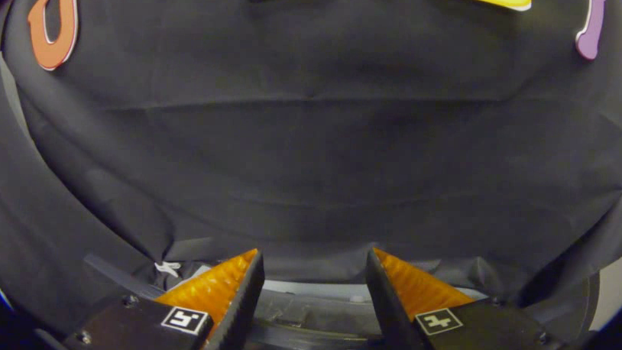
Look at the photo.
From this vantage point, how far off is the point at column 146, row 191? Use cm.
It's roughly 61.6 cm from the lens.
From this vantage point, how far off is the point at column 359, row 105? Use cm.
It's roughly 33.0 cm from the lens.
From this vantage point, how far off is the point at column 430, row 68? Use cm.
It's roughly 26.5 cm from the lens.
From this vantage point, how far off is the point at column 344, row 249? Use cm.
It's roughly 71.2 cm from the lens.
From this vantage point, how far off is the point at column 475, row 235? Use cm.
It's roughly 61.3 cm from the lens.
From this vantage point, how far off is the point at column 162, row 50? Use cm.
It's roughly 27.5 cm from the lens.
